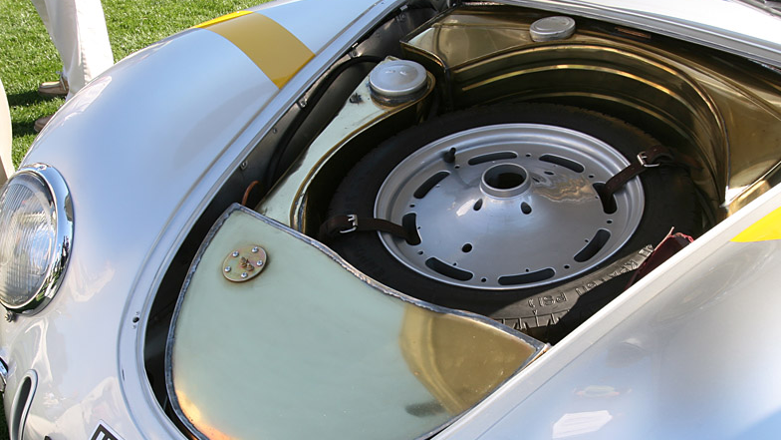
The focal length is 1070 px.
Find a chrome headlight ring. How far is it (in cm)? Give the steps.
Location: (38, 243)
Edge pixels: (18, 312), (41, 165)
Apparent size = √((41 − 18)² + (312 − 165)²) = 149 px
Physical size ≈ 21.9 cm
Depth = focal length × physical size / apparent size = 1070 × 21.9 / 149 = 157.3 cm
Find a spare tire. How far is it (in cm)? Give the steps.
Location: (511, 212)
Edge pixels: (328, 215), (694, 203)
Apparent size = √((694 − 328)² + (215 − 203)²) = 366 px
Physical size ≈ 57.3 cm
Depth = focal length × physical size / apparent size = 1070 × 57.3 / 366 = 167.5 cm
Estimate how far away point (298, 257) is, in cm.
152.7
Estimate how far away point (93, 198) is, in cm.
158.7
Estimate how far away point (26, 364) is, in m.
1.52
